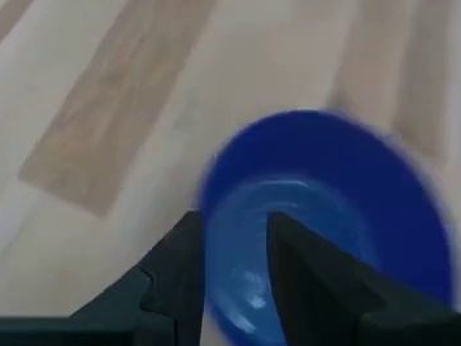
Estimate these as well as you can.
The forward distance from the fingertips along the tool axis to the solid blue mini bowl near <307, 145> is 3.8 in.
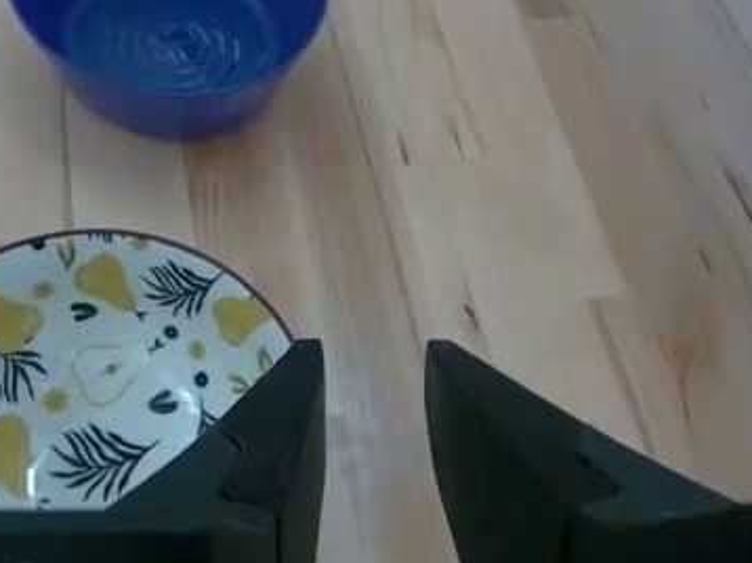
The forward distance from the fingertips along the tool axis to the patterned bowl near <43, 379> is 3.5 in.
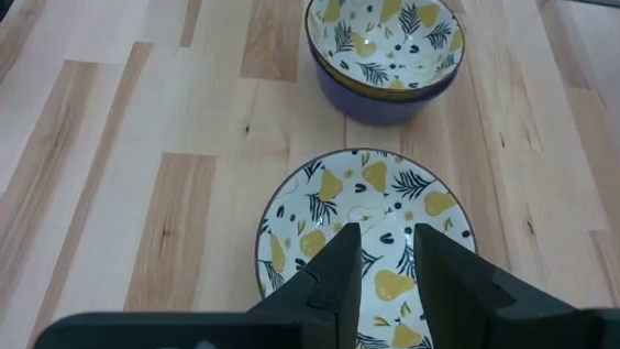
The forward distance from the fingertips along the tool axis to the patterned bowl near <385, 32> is 9.1 in.
